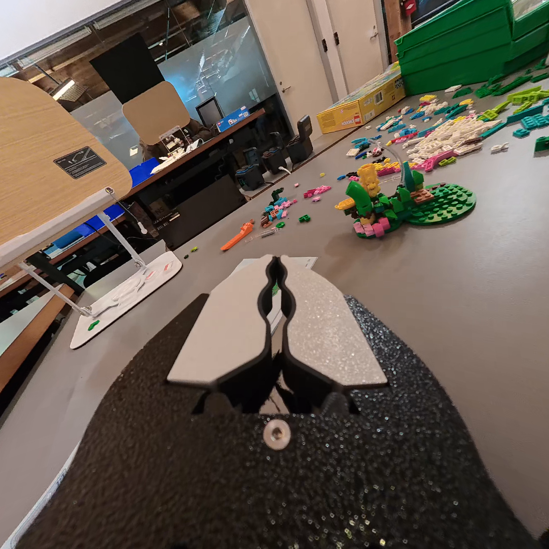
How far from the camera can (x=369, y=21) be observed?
374.5 cm

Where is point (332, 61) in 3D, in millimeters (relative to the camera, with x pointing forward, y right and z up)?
(3681, 921, 3411)

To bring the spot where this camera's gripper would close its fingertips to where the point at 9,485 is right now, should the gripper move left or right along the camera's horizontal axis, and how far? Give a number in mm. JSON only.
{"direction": "left", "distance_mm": 250}

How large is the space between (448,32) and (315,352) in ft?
2.341

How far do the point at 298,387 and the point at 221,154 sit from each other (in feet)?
6.027

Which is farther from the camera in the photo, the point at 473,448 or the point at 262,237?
the point at 262,237

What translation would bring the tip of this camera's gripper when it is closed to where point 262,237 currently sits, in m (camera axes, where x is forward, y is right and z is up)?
(0.233, -0.019, 0.051)

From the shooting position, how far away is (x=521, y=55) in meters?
0.401

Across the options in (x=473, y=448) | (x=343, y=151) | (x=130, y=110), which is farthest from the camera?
(x=130, y=110)

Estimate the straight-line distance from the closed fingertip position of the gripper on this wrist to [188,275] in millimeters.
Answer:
294

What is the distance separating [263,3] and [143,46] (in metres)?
3.235

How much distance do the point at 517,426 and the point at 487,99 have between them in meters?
0.514

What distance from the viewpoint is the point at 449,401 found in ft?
0.196

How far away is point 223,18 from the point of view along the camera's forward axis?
305.7 centimetres

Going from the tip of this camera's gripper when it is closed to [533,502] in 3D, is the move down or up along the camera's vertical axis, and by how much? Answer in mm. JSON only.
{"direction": "down", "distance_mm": 96}

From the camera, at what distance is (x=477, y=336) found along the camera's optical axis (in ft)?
0.448

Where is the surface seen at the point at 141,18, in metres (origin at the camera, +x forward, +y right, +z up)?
(2.766, -1.599, 3.079)

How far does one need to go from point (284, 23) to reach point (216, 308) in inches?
191.31

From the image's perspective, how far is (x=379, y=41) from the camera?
12.866ft

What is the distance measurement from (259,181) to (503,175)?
50.2 cm

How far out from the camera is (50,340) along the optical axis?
1.651 feet

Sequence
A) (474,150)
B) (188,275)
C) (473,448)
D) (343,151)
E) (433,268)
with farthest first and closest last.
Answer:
1. (343,151)
2. (188,275)
3. (474,150)
4. (433,268)
5. (473,448)

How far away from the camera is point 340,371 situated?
0.066 metres

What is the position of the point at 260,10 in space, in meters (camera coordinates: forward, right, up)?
(3.153, -0.190, 3.611)

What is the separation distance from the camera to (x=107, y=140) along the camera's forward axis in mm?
3069

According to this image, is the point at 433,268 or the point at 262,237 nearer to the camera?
the point at 433,268

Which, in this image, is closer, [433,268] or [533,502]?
[533,502]
